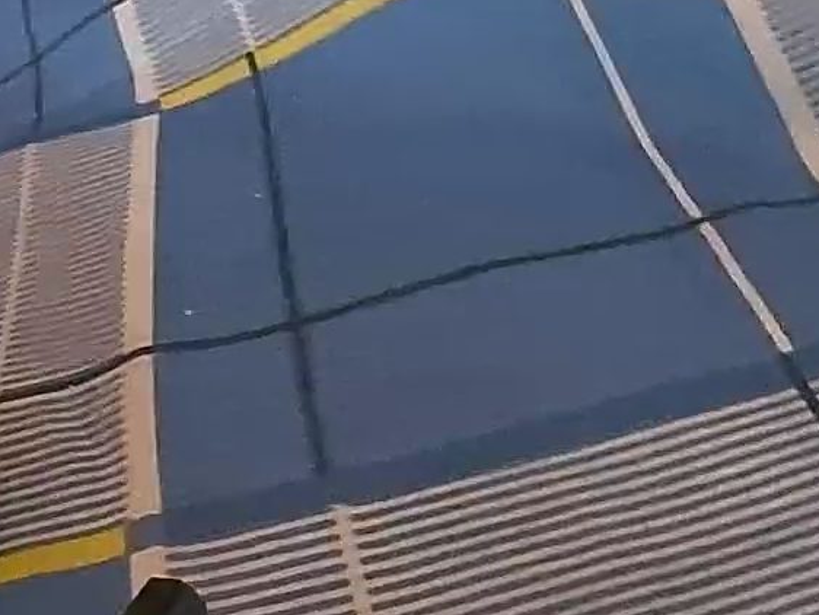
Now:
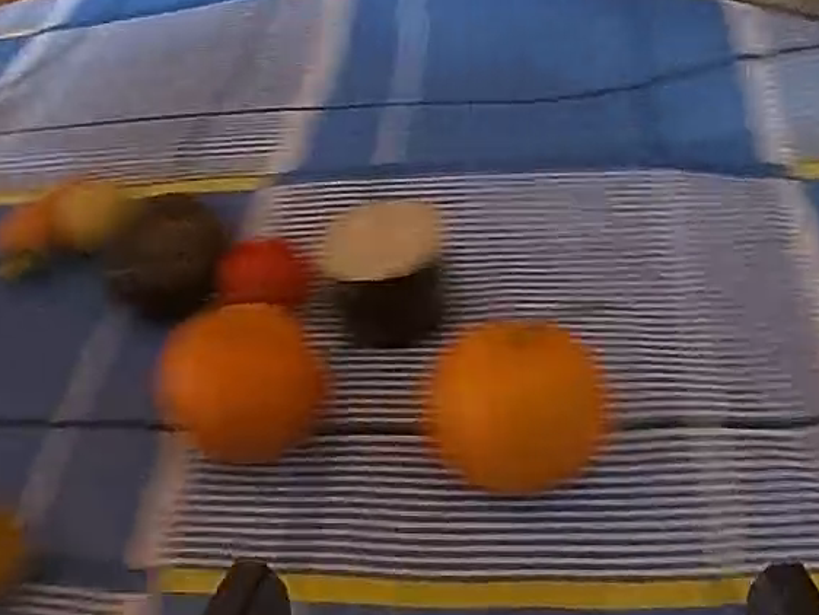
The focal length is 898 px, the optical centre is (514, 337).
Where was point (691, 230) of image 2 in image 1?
[39, 199]
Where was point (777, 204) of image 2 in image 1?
[129, 146]
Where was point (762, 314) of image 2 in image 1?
[79, 268]
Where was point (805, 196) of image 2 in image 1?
[156, 128]
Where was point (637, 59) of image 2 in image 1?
[32, 37]
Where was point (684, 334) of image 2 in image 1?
[1, 311]
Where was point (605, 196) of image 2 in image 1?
out of view
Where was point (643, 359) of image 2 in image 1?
out of view
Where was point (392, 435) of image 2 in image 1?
out of view
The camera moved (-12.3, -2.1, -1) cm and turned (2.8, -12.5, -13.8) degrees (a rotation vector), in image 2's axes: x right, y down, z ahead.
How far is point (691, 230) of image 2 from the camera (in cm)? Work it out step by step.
Same point in image 1: (39, 199)
Lens distortion: too large to triangulate
Estimated depth ≈ 26.0 cm
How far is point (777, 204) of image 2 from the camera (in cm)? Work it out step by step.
Same point in image 1: (129, 146)
Lens distortion: too large to triangulate
Estimated depth ≈ 26.8 cm
